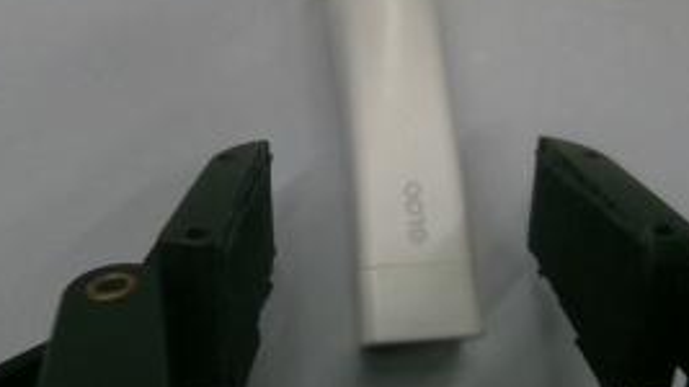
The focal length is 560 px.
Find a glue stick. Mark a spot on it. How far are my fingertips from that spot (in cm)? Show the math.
Where the fingertips would meet: at (394, 187), depth ≈ 11.4 cm
Glue stick: at (398, 117), depth ≈ 10.2 cm
Ahead = object depth − fingertip depth = 10.2 − 11.4 = -1.2 cm
Right of the fingertips ≈ 0.0 cm
Down from the fingertips ≈ -1.3 cm
Total distance = √(ahead² + right² + down²) = √((-1.2)² + 0.0² + (-1.3)²) = 1.8 cm
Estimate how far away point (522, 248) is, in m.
0.114
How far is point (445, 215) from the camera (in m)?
0.096
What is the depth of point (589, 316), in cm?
7.8
